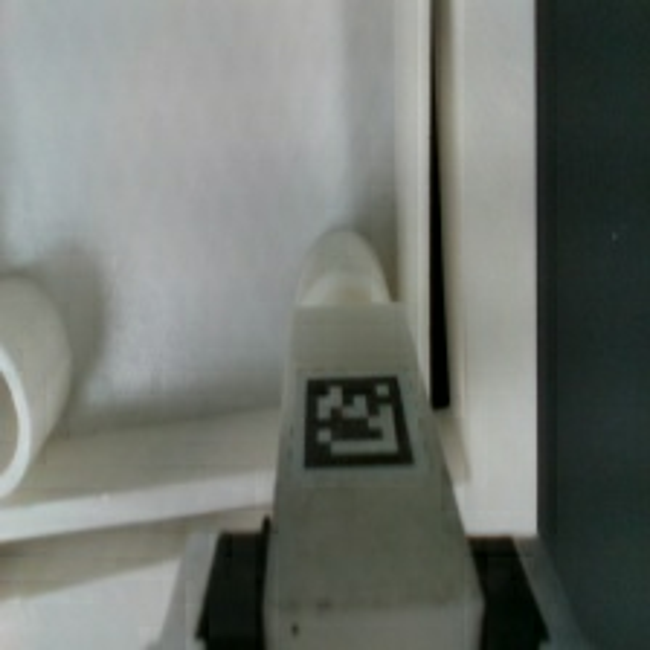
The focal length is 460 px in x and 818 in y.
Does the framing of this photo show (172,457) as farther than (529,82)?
Yes

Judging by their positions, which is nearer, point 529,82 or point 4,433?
point 529,82

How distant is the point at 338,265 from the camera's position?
12.0cm

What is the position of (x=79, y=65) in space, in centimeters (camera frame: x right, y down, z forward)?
(-8.0, -4.6, 14.7)

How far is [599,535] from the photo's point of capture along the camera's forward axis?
183 millimetres

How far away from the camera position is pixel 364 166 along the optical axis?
0.502ft

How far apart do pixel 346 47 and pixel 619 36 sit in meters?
0.087

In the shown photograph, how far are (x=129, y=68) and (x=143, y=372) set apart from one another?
0.060 metres

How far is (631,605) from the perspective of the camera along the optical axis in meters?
0.189

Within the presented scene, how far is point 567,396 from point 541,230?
0.127 ft

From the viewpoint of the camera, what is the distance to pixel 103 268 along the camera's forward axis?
16.0cm

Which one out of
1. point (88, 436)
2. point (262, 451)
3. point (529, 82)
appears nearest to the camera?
point (529, 82)

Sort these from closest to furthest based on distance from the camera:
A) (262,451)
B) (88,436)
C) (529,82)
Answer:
(529,82)
(262,451)
(88,436)

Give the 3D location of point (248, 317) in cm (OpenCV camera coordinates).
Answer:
(-2.9, 0.0, 16.3)

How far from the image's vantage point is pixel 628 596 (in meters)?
0.189

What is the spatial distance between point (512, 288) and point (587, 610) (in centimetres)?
10.6

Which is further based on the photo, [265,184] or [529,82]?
[265,184]

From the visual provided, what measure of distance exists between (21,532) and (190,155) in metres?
0.089

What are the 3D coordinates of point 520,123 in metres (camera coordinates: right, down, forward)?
(0.052, -0.030, 0.126)

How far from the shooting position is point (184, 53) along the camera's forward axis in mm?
146

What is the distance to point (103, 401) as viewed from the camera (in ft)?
0.556

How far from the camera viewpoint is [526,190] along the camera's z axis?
12.9 cm

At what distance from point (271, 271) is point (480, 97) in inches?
2.96
